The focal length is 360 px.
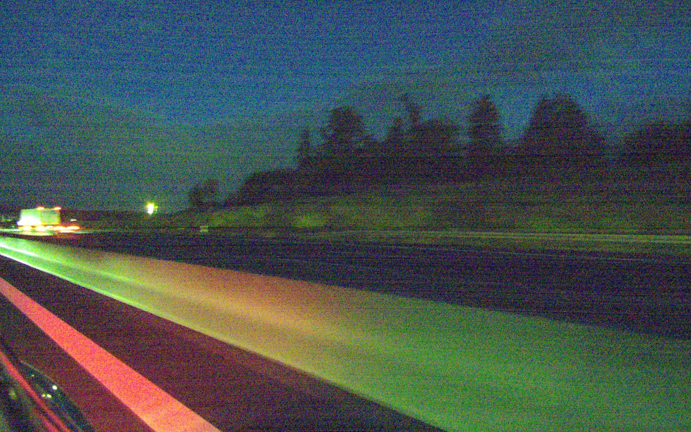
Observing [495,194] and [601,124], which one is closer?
[495,194]

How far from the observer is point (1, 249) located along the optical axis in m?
17.1

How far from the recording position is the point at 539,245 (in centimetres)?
1901

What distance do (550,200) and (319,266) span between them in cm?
1920

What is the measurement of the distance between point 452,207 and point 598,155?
2983 centimetres

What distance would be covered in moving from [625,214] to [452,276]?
16.7 meters

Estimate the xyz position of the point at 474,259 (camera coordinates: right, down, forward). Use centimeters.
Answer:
(513, 165, 1374)

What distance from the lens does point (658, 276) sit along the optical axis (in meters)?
9.36

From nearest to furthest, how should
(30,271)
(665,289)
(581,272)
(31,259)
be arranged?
(665,289), (581,272), (30,271), (31,259)

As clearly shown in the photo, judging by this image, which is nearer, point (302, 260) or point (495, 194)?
point (302, 260)

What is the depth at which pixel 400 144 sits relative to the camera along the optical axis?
206 ft

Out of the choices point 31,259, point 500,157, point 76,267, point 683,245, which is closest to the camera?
point 76,267

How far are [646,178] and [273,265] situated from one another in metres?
23.5

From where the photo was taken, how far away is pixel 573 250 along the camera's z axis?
16312 mm

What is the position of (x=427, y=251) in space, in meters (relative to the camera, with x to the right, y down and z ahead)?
(4.19, 1.68, 17.19)

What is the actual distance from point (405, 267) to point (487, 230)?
14.3 metres

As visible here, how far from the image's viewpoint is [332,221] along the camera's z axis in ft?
113

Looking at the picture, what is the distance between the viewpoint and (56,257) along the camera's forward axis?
10445 mm

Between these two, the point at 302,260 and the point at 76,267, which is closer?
the point at 76,267

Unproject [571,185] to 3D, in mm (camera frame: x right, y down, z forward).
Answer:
(15824, -1945, 24571)

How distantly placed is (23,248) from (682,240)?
26297 mm

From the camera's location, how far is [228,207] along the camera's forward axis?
62100 millimetres

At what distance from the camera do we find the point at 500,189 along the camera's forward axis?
2752cm
